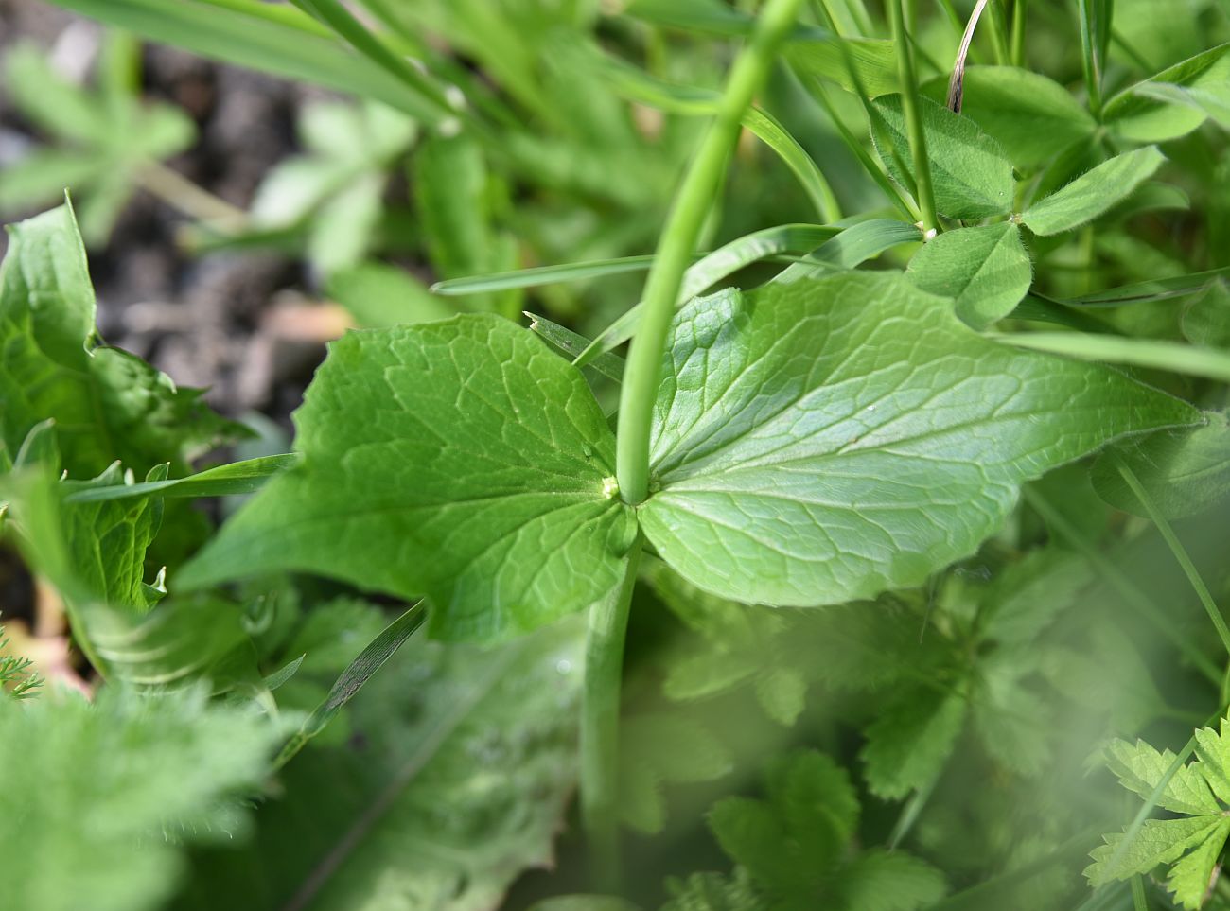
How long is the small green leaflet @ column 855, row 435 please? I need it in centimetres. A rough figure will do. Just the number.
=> 7
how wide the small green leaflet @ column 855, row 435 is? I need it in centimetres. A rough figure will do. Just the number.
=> 4
